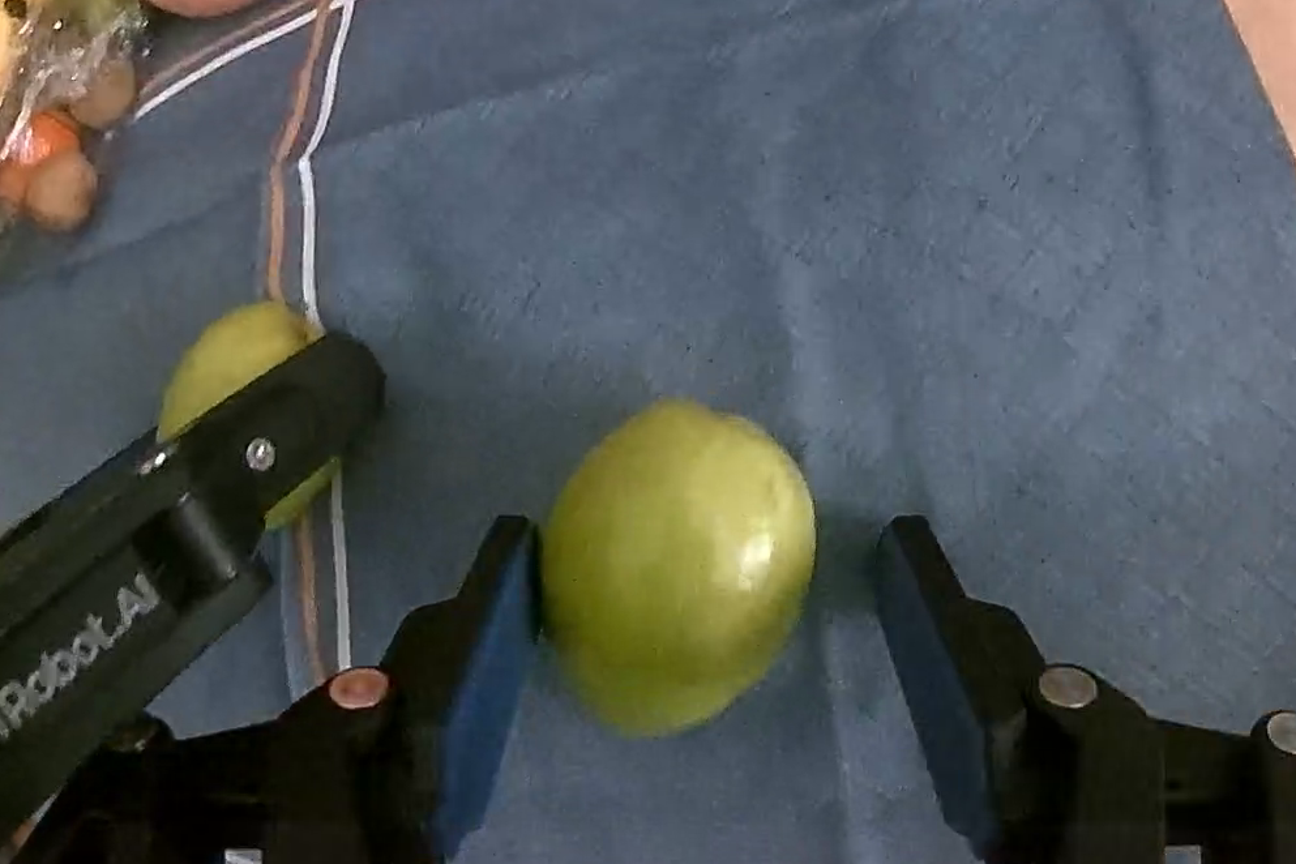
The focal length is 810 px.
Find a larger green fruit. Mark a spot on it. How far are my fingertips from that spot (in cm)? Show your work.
Where the fingertips would meet: pixel (709, 552), depth ~ 12.9 cm
Larger green fruit: pixel (681, 538), depth ~ 10.3 cm
Forward = object depth - fingertip depth = 10.3 - 12.9 = -2.6 cm
Right of the fingertips ~ -0.4 cm
Down from the fingertips ~ -0.9 cm
Distance = sqrt(forward**2 + right**2 + down**2) = sqrt((-2.6)**2 + (-0.4)**2 + (-0.9)**2) = 2.8 cm
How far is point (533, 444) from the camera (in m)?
0.14
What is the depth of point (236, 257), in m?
0.17
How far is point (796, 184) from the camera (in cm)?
13.6
